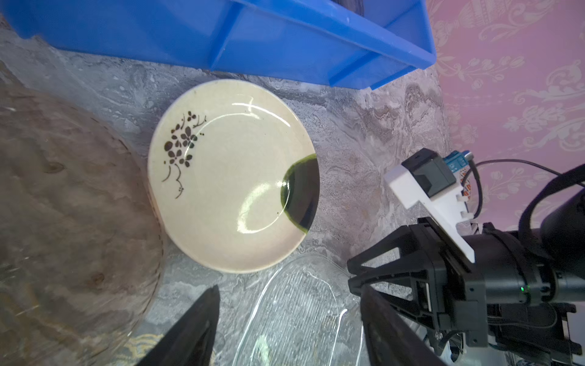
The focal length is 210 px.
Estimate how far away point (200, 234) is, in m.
0.151
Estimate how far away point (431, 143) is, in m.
0.473
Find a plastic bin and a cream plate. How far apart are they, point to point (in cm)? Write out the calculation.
Plastic bin: at (307, 41), depth: about 16.7 cm
Cream plate: at (234, 169), depth: about 18.2 cm
Offset in the image plane: about 11.5 cm
Depth offset = 18.2 - 16.7 = 1.5 cm
Total distance = sqrt(offset in the image plane^2 + depth offset^2) = sqrt(11.5^2 + 1.5^2) = 11.6 cm
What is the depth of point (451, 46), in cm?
57.1
